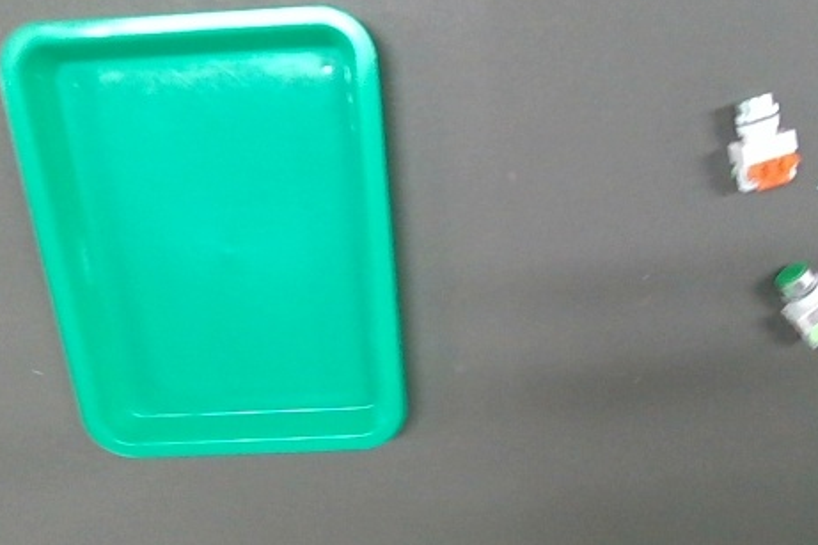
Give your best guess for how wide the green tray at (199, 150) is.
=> I'd estimate 26.6 cm.
